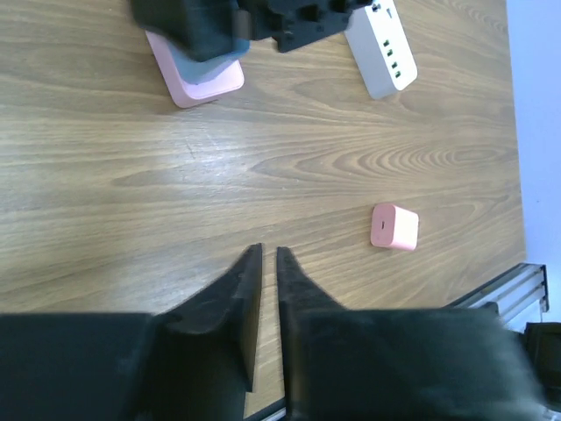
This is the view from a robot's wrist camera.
Question: If I'm looking through this camera, how far away is the pink block @ 394,226?
Answer: around 32.6 cm

Question: Looking at the gripper, is the pink block @ 394,226 off to its left or its right?
Answer: right

